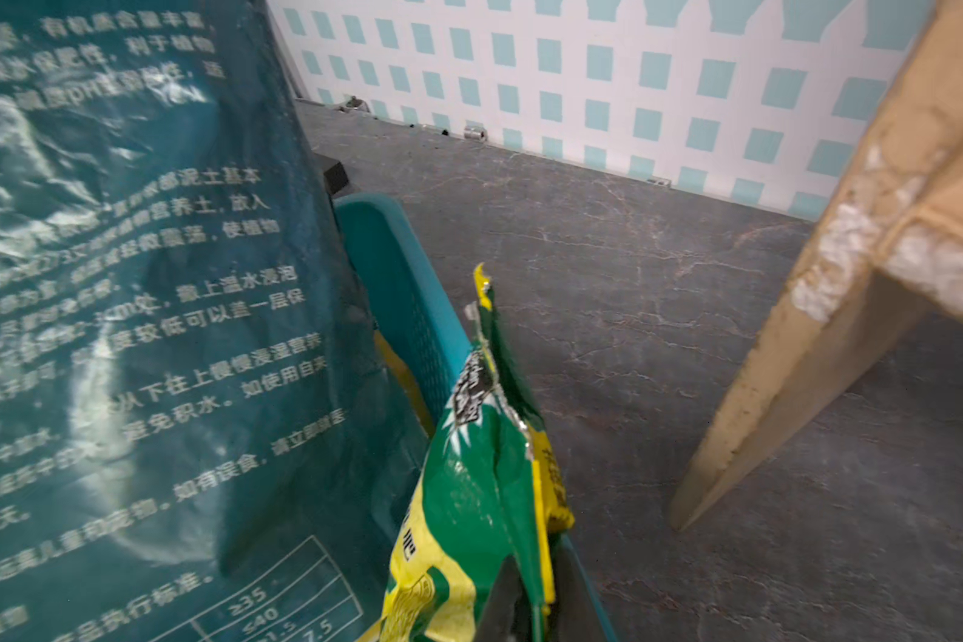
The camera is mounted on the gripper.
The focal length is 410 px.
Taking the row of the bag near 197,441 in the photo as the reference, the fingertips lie below it.
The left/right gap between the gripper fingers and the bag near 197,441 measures 10.1 centimetres left.
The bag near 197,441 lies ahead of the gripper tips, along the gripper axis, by 3.3 centimetres.
